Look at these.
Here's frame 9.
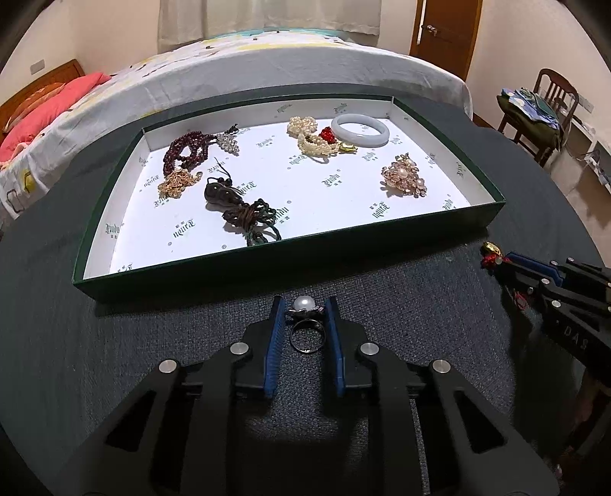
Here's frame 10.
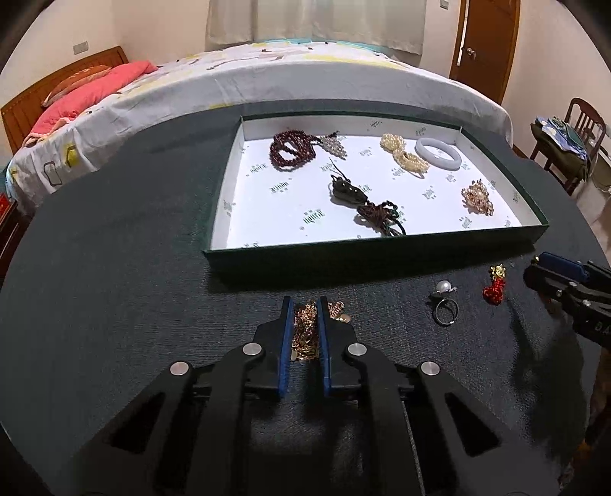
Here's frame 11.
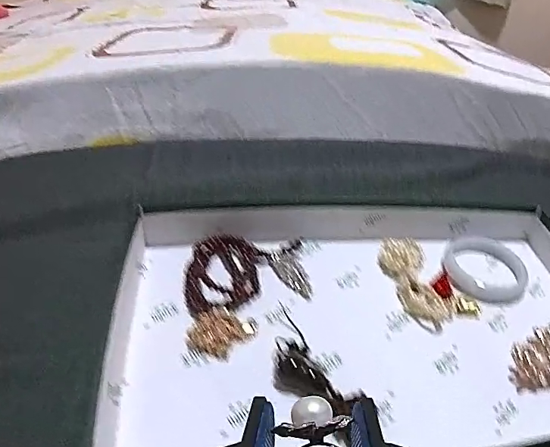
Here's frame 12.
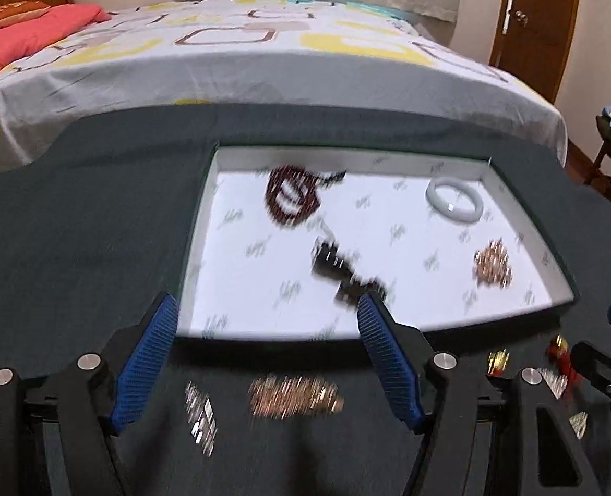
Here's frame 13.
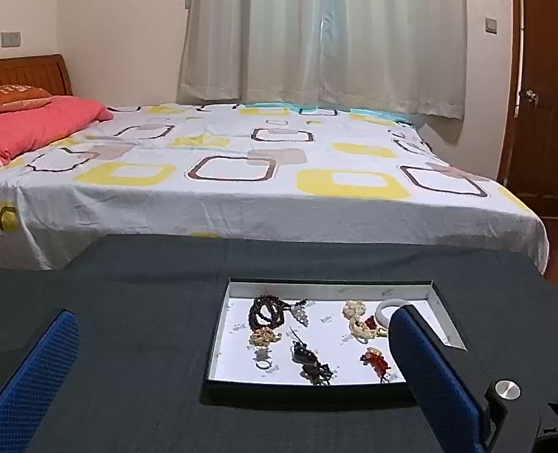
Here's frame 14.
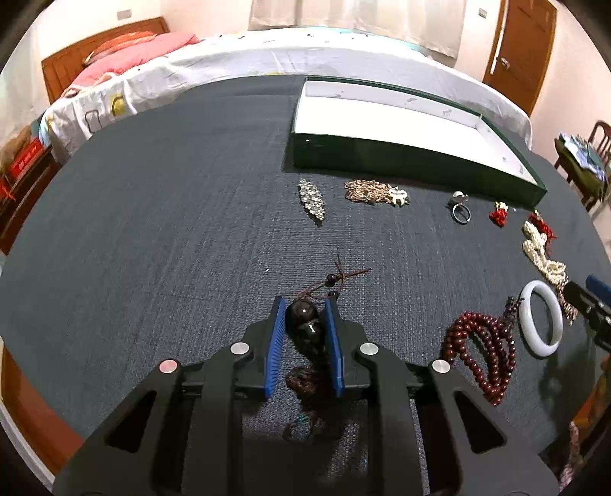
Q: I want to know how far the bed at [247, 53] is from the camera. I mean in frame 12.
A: Approx. 46.0 centimeters
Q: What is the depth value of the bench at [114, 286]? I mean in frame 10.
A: Approx. 14.1 centimeters
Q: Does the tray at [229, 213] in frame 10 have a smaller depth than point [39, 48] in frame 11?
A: Yes
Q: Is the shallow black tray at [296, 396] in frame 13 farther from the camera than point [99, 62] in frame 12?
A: No
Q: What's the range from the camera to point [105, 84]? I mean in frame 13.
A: Approx. 204.4 centimeters
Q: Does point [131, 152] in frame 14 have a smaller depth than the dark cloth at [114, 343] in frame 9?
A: No
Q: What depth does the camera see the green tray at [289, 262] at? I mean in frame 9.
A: Approx. 12.6 centimeters
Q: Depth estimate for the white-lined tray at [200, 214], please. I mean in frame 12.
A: Approx. 24.3 centimeters
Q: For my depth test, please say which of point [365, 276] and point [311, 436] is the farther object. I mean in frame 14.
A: Point [365, 276]
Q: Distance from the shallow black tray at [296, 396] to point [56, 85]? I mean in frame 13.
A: Approx. 231.5 centimeters
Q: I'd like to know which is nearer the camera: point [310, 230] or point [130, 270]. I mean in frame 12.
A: Point [130, 270]
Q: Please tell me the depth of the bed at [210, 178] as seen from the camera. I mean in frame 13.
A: Approx. 88.7 centimeters
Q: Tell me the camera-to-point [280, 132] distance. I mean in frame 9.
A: Approx. 23.8 centimeters
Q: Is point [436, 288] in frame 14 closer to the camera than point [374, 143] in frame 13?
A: Yes
